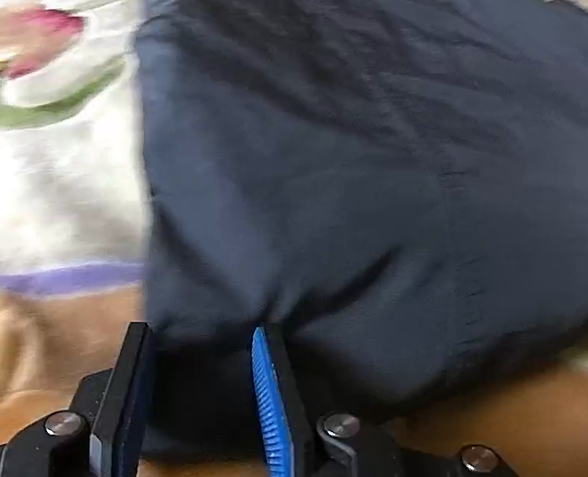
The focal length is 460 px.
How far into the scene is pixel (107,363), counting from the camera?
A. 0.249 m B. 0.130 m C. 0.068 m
B
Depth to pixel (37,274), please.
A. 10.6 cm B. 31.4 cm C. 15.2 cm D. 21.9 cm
C
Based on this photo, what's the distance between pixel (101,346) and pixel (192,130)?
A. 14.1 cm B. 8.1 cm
B
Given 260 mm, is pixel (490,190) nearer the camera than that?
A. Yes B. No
A
